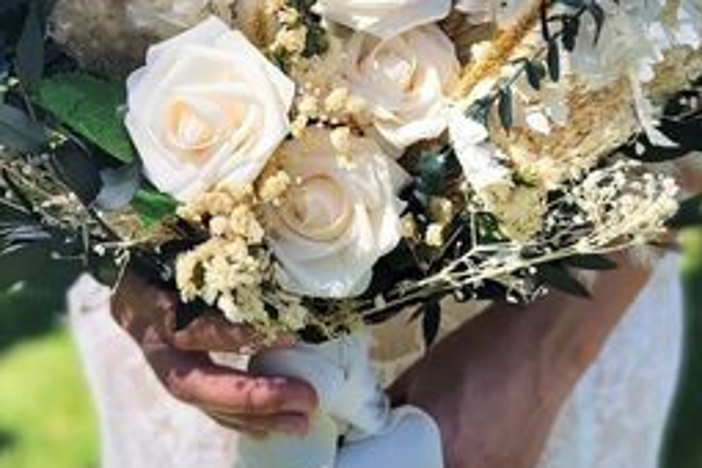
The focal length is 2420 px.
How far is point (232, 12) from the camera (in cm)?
109.6
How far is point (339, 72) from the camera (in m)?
1.091
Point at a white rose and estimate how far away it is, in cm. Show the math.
Location: (207, 111)
Opposite edges: (163, 191), (243, 37)
Size in the image = sqrt((243 - 163)^2 + (191 - 37)^2) = 174 px
True size: about 7.5 cm
Distance = focal length * true size / size in the image = 2420 * 7.5 / 174 = 104.3 cm
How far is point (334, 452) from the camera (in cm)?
121.9
